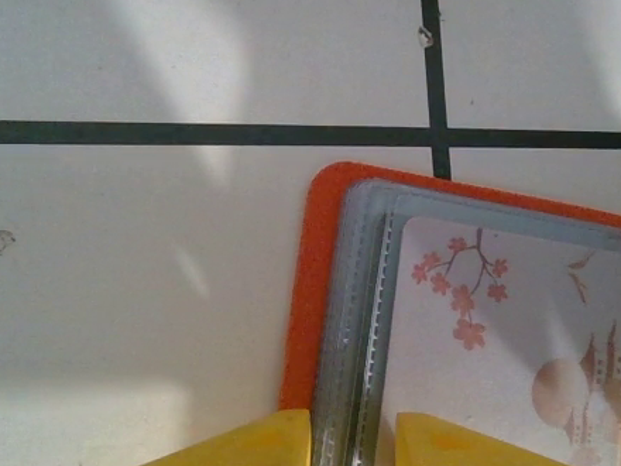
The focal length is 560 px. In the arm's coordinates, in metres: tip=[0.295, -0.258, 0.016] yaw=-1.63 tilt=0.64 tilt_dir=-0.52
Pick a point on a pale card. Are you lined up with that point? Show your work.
Pale card: pixel (529, 346)
Going straight down, the gripper lands at: (348, 437)
Offset right in the image ~ 0.035 m
Offset up in the image ~ 0.014 m
Image right, in the arm's axes = (cos(yaw), sin(yaw)) = (cos(-1.63), sin(-1.63)) = (-0.059, -0.998)
Image up, in the arm's axes = (-sin(yaw), cos(yaw)) = (0.998, -0.059)
Move = offset right * image right + offset up * image up = 0.035 * (-0.059, -0.998) + 0.014 * (0.998, -0.059) = (0.012, -0.036) m
Target = tip + move = (0.295, -0.258) + (0.012, -0.036) = (0.307, -0.294) m
Distance to move = sqrt(0.012**2 + (-0.036)**2) = 0.038 m
Lined up (within 0.02 m)? 0.038 >= 0.02, so no
